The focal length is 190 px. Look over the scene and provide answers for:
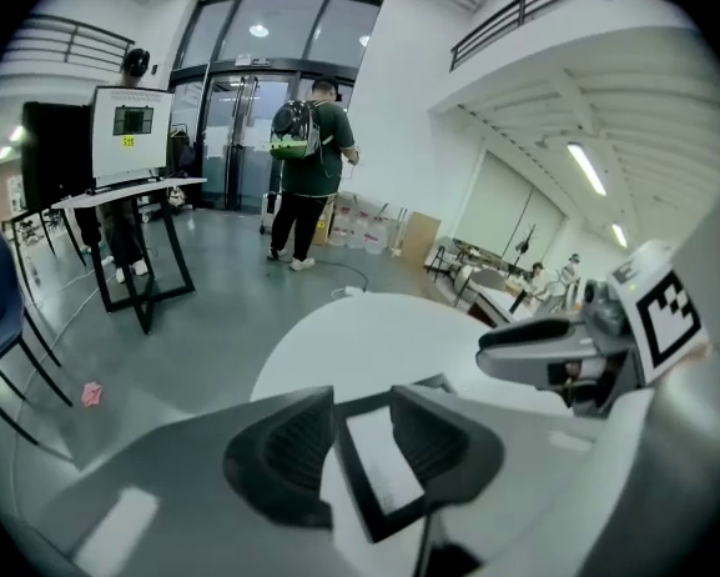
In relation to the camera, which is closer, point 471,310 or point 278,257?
point 471,310

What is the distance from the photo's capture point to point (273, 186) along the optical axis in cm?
288.4

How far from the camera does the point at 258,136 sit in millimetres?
2422

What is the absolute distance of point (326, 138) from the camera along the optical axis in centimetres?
117.6

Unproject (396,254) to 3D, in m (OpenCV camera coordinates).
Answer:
(0.642, -0.612, 3.287)

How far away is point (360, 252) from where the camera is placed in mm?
2644

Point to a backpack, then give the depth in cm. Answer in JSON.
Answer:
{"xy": [290, 131], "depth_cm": 100.6}

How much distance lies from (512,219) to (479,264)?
55.37 inches

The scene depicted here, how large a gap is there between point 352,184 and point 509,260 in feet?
13.77

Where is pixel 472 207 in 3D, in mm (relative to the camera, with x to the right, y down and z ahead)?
(2212, -1604, 3254)

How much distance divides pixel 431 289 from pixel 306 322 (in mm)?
2550

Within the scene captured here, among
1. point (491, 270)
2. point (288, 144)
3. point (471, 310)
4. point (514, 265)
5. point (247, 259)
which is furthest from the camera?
point (514, 265)

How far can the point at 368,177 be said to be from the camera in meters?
2.75

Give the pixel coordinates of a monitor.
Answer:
(131, 133)

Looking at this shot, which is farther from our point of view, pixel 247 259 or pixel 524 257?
pixel 524 257

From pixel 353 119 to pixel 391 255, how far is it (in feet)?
7.21

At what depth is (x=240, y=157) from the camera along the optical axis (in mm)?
2539

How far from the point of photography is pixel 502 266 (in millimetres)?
4051

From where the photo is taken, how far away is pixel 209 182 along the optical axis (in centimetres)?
263.3
